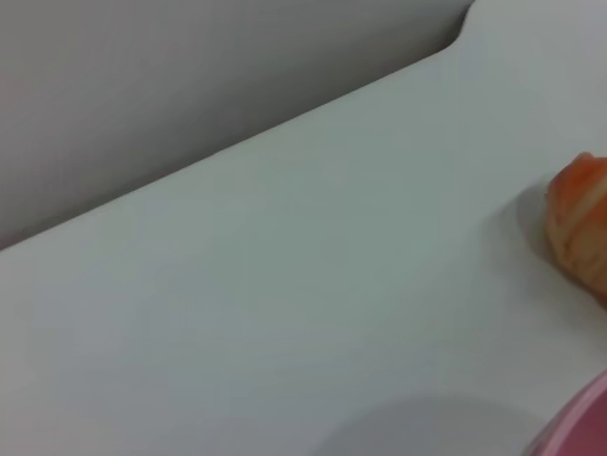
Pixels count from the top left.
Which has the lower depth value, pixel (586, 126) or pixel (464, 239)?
pixel (464, 239)

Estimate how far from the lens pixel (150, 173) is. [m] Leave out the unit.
0.410

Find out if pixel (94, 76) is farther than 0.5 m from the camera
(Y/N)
N

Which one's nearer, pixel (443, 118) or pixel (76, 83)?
pixel (76, 83)

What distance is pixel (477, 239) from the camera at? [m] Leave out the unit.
0.383

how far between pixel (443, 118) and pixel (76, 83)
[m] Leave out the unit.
0.186

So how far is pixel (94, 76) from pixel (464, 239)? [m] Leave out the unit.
0.174

